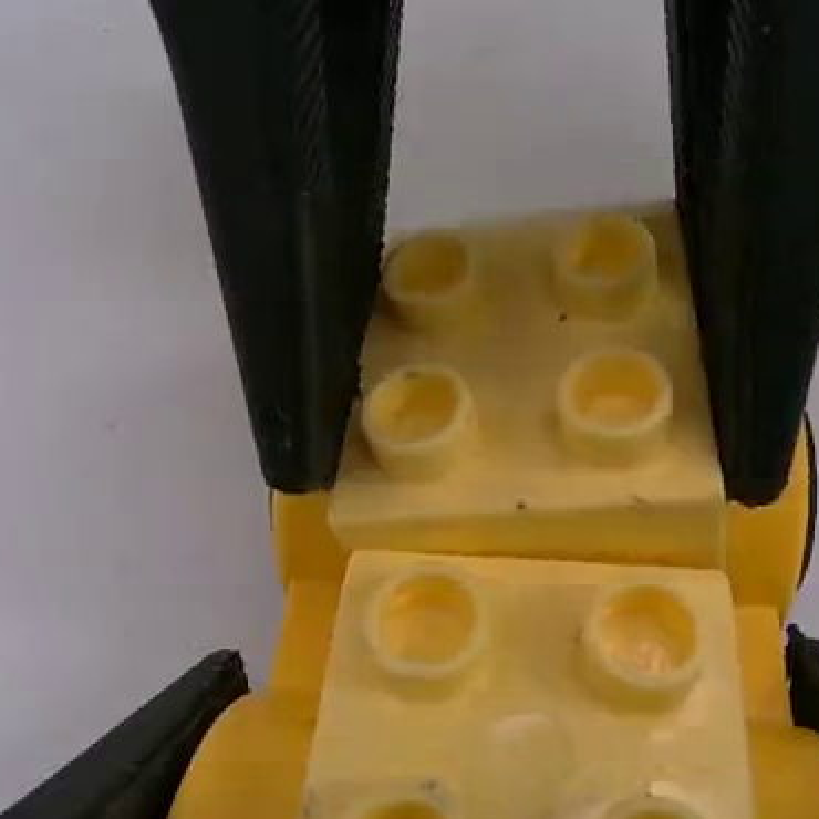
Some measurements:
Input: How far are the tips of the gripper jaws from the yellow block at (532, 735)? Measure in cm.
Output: 3.5 cm
